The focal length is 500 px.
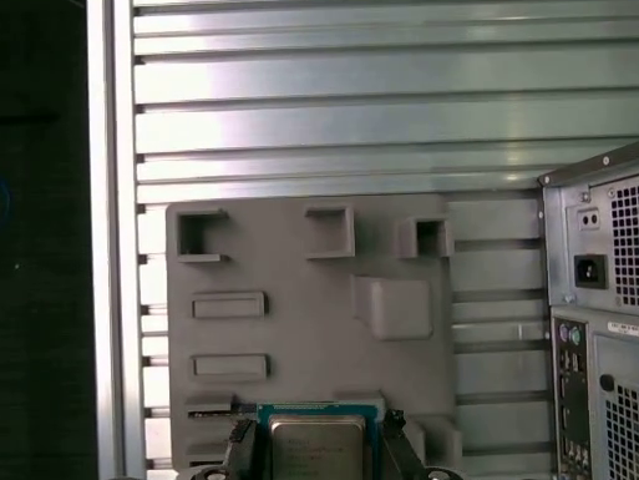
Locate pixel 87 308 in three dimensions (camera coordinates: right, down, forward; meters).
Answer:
(-0.582, 0.172, 1.198)

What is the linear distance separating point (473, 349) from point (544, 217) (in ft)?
0.382

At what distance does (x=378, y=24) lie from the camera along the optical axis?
15.83 inches

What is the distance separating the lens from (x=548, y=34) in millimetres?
409

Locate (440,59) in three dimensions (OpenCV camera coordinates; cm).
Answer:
(9.6, -14.5, 40.3)

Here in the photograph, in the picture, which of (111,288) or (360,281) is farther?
(111,288)

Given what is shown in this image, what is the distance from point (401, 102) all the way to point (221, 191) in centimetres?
16.0

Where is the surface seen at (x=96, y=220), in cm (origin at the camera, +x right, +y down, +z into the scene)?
(-17.6, -1.6, 37.8)

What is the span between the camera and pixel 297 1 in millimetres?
400

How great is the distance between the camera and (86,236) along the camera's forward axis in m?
1.207

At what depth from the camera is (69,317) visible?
47.05 inches

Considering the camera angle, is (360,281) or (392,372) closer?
(360,281)

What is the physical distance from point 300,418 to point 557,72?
37.5cm

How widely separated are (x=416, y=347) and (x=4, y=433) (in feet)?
4.058

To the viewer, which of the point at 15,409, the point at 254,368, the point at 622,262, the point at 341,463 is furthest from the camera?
the point at 15,409

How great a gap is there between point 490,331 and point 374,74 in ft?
0.733

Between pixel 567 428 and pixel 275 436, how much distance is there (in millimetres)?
307

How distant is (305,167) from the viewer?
39.4cm

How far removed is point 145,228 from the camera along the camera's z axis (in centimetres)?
38.3

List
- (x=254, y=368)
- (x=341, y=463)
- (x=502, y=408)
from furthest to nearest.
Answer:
(x=502, y=408) → (x=254, y=368) → (x=341, y=463)

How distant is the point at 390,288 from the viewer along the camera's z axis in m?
0.245

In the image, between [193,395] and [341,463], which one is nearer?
[341,463]

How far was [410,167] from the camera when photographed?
39.9 centimetres
